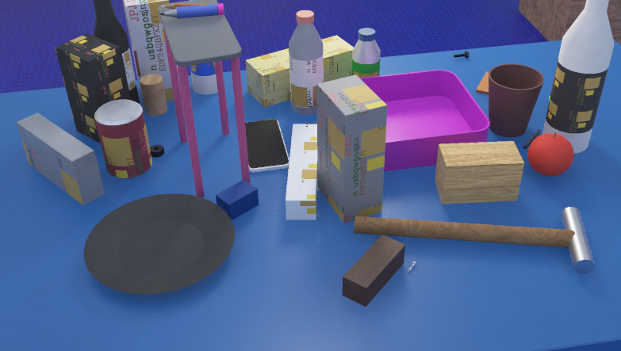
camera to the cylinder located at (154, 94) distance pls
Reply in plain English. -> I'd estimate 126.6 cm.
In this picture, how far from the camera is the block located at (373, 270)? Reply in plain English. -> The camera is 91.5 cm from the block located at (373, 270).
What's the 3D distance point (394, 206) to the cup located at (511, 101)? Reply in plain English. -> Just about 27.9 cm.
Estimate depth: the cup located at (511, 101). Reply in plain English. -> Somewhere near 116.3 cm.
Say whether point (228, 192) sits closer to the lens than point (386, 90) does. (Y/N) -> Y
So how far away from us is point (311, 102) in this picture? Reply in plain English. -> I'd estimate 127.2 cm.
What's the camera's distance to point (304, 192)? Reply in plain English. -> It's roughly 104.4 cm from the lens.
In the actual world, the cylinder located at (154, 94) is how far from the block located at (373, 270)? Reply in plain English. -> Estimated: 57.1 cm.
